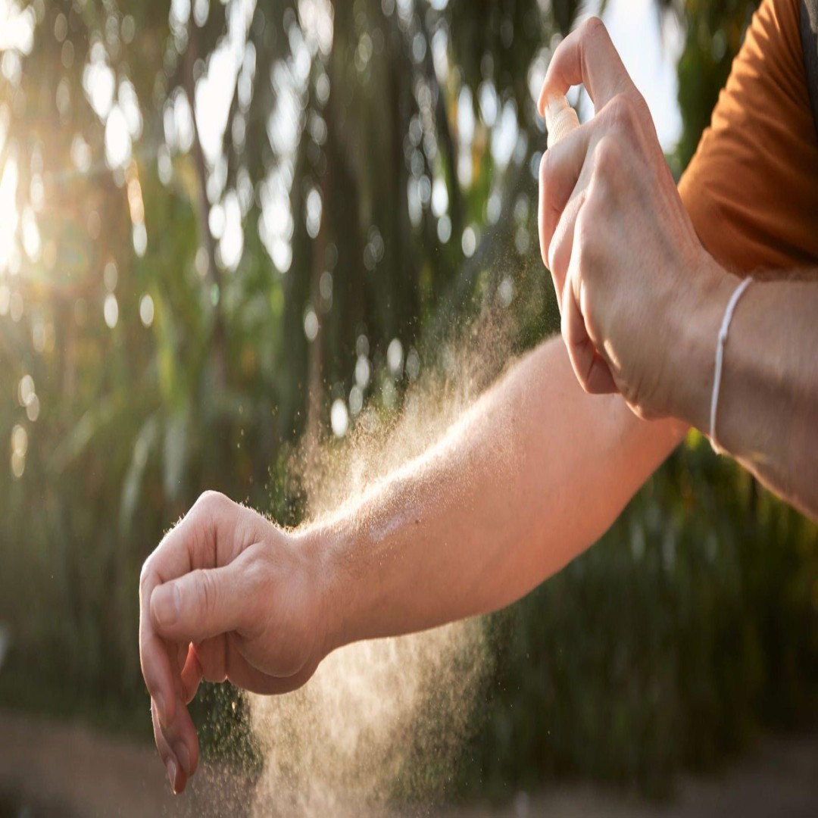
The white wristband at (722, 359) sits 43.7 centimeters from the camera.
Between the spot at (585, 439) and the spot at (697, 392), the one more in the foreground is the spot at (697, 392).
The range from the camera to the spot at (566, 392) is 64.4 centimeters.
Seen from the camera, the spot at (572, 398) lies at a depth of 64.4 centimeters.
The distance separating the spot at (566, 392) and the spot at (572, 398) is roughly 0.5 centimeters.
